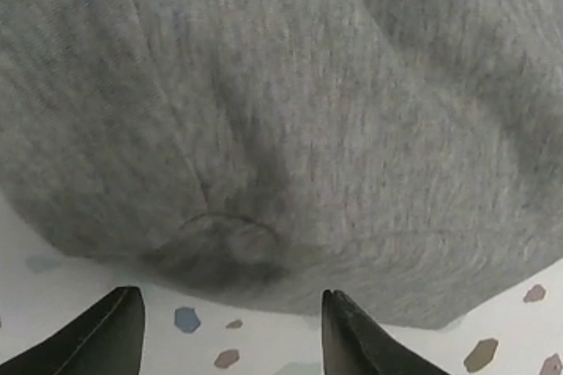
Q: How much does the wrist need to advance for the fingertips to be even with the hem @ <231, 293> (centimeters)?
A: approx. 2.0 cm
